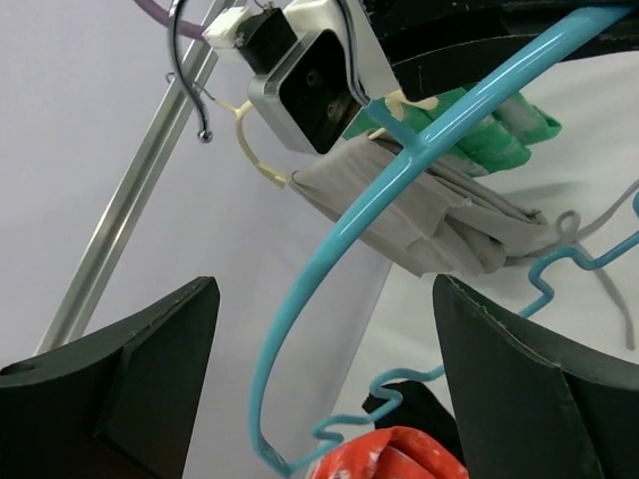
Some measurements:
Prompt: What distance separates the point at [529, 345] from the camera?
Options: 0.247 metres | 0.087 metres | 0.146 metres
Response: 0.087 metres

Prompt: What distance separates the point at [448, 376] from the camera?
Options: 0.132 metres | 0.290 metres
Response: 0.132 metres

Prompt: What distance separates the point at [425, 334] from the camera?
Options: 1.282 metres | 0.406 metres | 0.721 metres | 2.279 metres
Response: 0.721 metres

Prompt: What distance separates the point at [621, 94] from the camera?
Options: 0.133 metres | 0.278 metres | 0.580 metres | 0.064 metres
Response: 0.580 metres

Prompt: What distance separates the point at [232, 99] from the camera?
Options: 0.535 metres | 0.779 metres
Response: 0.779 metres

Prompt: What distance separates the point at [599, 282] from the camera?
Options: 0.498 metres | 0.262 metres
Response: 0.498 metres

